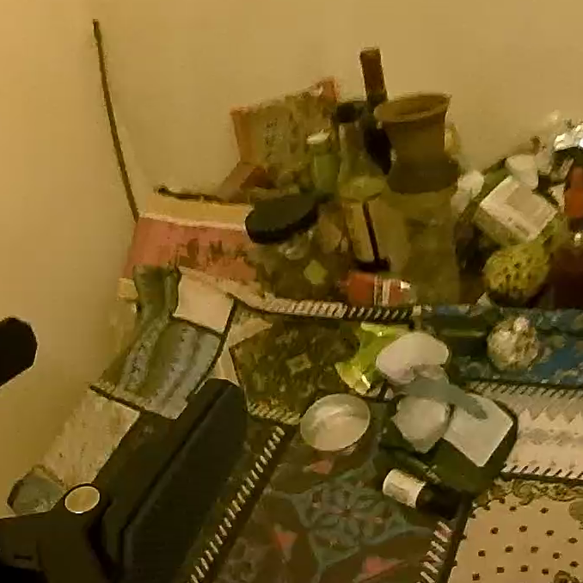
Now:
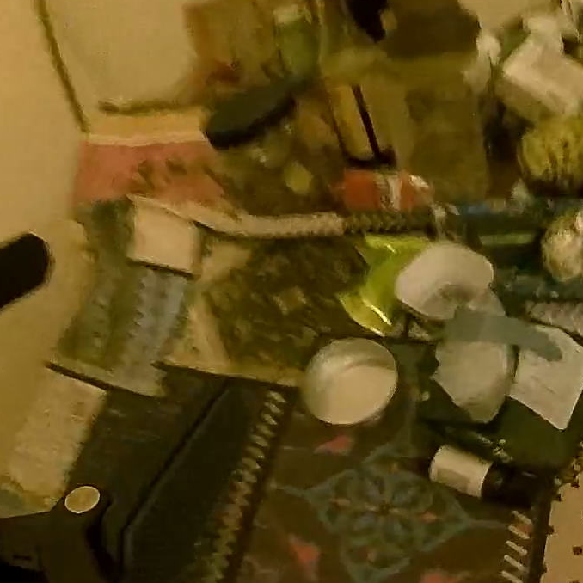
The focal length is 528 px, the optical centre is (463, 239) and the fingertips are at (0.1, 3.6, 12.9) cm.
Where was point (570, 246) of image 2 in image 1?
[507, 341]
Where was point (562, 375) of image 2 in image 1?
[486, 429]
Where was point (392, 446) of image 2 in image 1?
[360, 470]
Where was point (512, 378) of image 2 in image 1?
[447, 426]
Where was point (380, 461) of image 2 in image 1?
[349, 480]
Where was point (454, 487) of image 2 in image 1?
[398, 499]
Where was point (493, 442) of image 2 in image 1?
[427, 467]
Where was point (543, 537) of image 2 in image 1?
[458, 541]
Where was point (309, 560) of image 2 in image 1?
[286, 543]
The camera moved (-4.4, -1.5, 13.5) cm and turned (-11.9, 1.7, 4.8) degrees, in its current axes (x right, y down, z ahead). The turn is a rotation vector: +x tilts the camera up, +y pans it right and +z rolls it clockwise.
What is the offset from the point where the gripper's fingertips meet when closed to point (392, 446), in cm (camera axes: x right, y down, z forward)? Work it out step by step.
Match in image 1: (360, 470)
Lens distortion: too large to triangulate
Depth ≈ 32.3 cm
Right of the camera ≈ -4.6 cm
Down from the camera ≈ 13.5 cm
Offset = (right, down, depth) − fingertips = (-4.6, 13.5, 32.3) − (0.1, 3.6, 12.9) = (-4.7, 9.9, 19.4) cm
Is that point where the fingertips would close? no
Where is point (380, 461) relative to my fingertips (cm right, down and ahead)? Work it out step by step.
Match in image 1: (349, 480)
Lens distortion: too large to triangulate
Depth ≈ 31.7 cm
Right of the camera ≈ -5.3 cm
Down from the camera ≈ 14.4 cm
Offset = (right, down, depth) − fingertips = (-5.3, 14.4, 31.7) − (0.1, 3.6, 12.9) = (-5.4, 10.8, 18.8) cm
Is that point where the fingertips would close? no
